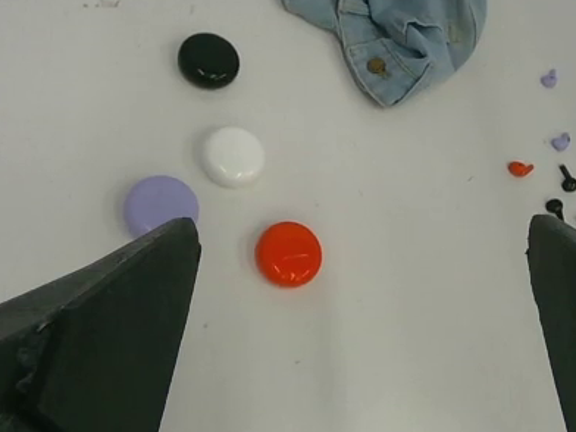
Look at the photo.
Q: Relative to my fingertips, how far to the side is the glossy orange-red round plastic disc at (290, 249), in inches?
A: 2.1 inches left
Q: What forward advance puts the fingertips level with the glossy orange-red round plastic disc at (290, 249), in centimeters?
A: 13.0 centimeters
